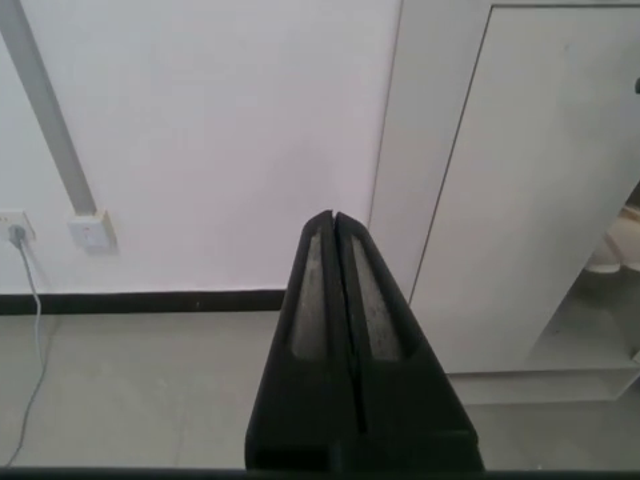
Is the point at 20,104 more distant from the camera than 160 centimetres? True or false?
false

What's the z-distance of the point at 543,110 from the camera? Reply in plain English.
I'd estimate 52.9 centimetres.

How far does the point at 132,23 lie from the point of view of this shot? Reply in plain English.
Roughly 70.7 centimetres.

What distance separates the point at 518,54 from the camera? Reply in plain English.
Approximately 47.8 centimetres.

What's the distance to the point at 98,356 from the camera position? Reply in plain English.
It's about 105.6 centimetres away.

Please report the distance between the lens and the point at 154,360. Reply in plain English.
Roughly 105.7 centimetres from the viewpoint.

